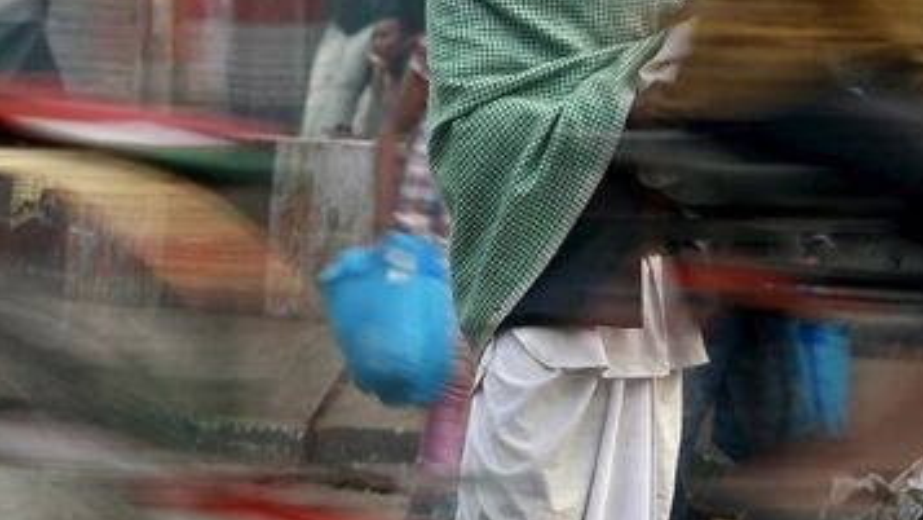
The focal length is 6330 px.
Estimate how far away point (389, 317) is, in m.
10.60
